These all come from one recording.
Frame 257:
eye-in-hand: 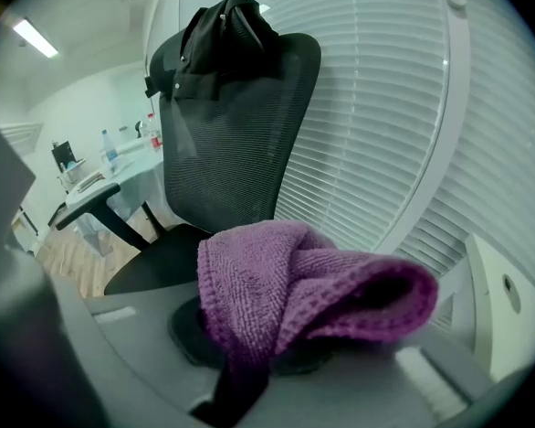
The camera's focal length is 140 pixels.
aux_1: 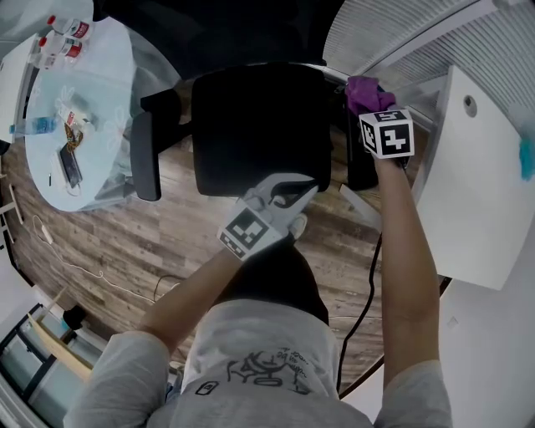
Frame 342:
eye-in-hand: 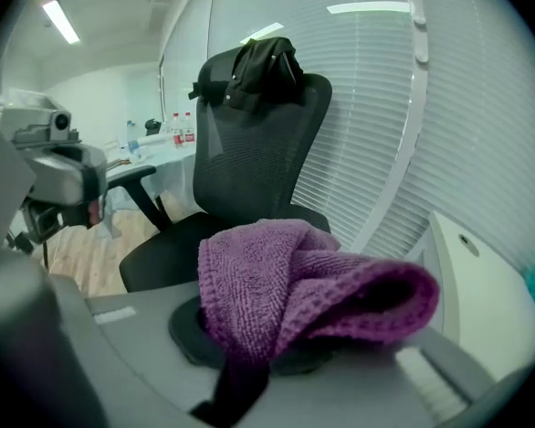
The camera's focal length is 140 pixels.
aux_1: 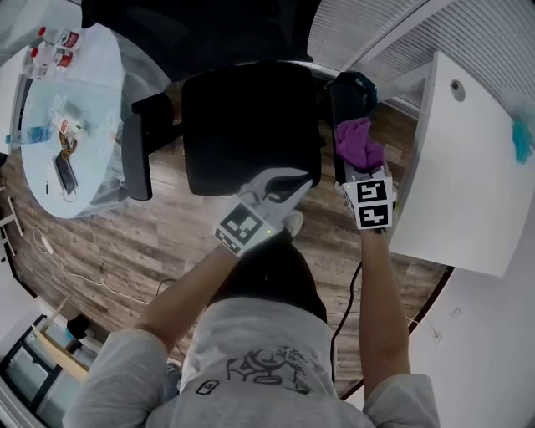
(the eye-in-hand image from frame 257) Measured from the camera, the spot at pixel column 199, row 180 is 0.367 meters away.
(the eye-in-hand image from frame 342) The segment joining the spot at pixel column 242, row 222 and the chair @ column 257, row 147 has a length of 0.285 meters.
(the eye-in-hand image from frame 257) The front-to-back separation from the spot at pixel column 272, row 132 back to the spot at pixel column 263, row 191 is 0.052 meters.
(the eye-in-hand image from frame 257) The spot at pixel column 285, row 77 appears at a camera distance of 0.189 meters.
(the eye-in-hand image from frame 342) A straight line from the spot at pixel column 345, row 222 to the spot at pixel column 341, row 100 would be 0.401 meters long.
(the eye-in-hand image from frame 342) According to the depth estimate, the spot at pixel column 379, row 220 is 0.356 meters from the camera.
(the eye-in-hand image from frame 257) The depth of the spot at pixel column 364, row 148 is 0.225 meters.
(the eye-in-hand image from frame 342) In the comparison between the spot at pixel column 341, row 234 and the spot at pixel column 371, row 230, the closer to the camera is the spot at pixel column 371, row 230.
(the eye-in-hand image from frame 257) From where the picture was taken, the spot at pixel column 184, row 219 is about 0.497 meters away.
